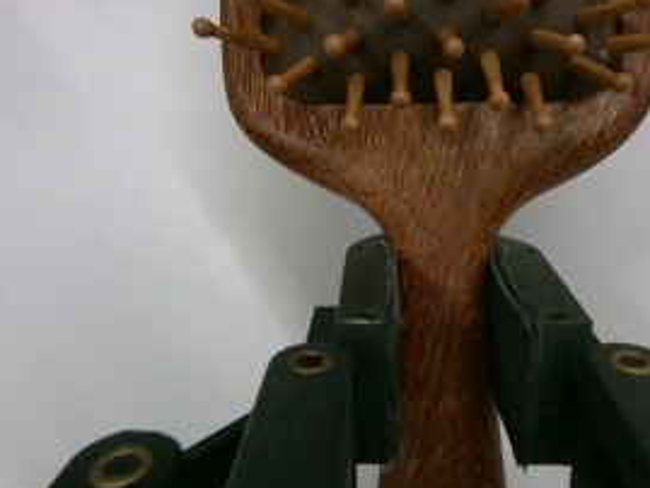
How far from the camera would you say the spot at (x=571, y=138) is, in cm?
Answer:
I'd say 7.9cm.
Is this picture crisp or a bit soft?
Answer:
It looks a bit soft, with fine details slightly blurred.
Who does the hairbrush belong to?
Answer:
The photo doesn't show who owns it, so I can't tell.
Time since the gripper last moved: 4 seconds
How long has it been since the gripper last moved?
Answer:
4 seconds
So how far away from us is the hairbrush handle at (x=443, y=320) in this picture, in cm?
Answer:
That's 8.1cm.
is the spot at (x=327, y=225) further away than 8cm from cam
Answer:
yes
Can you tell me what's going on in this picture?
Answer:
A dark two-jawed gripper is around the handle of a wooden hairbrush with wooden bristles, against a plain pale background.
